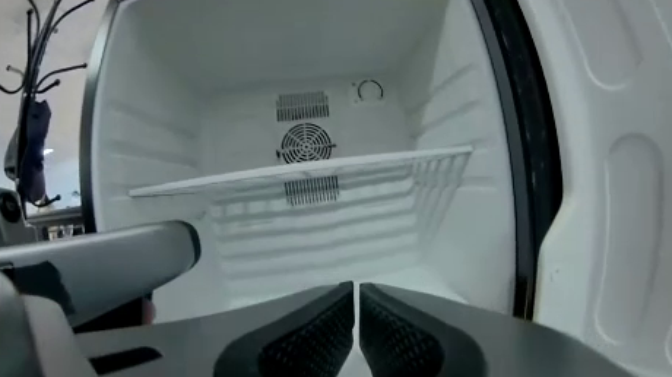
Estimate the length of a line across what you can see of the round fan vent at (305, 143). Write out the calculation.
True size ≈ 8.8 cm
Opposite edges: (281, 143), (332, 143)
Size in pixels = 332 - 281 = 51 px
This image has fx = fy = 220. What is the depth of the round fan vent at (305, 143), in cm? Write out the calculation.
Distance from the camera = focal length * true size / size in pixels = 220 * 8.8 / 51 = 38.0 cm
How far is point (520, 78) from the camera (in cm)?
16.4
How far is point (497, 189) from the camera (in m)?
0.208
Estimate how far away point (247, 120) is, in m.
0.361
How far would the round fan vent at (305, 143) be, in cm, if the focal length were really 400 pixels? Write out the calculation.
Distance from the camera = focal length * true size / size in pixels = 400 * 8.8 / 51 = 69.0 cm
